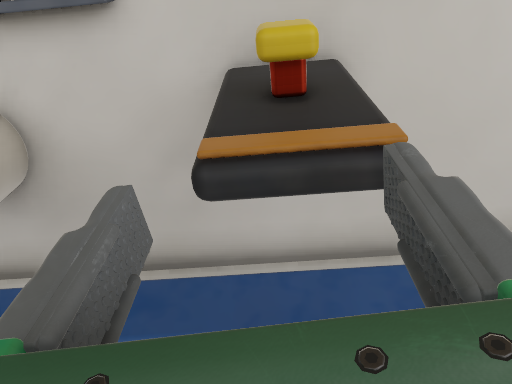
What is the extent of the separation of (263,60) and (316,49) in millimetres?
30

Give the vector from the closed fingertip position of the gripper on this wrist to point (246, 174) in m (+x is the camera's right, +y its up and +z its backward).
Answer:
(-0.005, 0.009, -0.014)

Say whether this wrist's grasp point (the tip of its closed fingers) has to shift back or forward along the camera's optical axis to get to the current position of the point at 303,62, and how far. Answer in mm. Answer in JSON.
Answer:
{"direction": "forward", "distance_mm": 76}

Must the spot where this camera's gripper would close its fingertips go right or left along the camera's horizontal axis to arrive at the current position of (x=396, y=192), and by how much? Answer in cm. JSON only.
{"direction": "right", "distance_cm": 4.6}

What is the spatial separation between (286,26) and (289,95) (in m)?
0.040

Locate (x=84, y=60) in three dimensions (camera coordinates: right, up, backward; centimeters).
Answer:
(-14.8, 11.4, -33.8)

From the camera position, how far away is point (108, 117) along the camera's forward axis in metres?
0.364

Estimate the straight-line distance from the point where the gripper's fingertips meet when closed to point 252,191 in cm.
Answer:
1.8

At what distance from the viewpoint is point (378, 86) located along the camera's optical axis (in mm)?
346

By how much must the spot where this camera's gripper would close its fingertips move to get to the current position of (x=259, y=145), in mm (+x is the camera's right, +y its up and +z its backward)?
(0, 22, -17)

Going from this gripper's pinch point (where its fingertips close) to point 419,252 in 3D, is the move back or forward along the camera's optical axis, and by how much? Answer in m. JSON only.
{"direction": "back", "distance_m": 0.038}

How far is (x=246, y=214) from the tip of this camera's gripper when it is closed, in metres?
0.263

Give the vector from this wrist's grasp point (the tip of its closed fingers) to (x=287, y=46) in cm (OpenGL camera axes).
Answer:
(1.6, 8.3, -6.5)

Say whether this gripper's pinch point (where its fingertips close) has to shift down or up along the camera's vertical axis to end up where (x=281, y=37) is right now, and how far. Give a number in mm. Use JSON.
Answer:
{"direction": "up", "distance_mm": 87}

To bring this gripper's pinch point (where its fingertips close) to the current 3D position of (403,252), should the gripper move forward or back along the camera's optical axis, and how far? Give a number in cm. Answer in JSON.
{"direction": "back", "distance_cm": 2.8}

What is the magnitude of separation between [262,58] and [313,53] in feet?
0.095

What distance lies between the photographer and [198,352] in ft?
0.210

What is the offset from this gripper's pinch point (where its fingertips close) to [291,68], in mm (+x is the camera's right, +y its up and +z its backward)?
(20, 75, -78)

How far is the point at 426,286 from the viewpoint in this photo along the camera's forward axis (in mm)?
110

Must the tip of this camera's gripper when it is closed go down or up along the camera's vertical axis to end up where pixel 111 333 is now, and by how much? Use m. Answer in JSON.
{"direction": "down", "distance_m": 0.040}
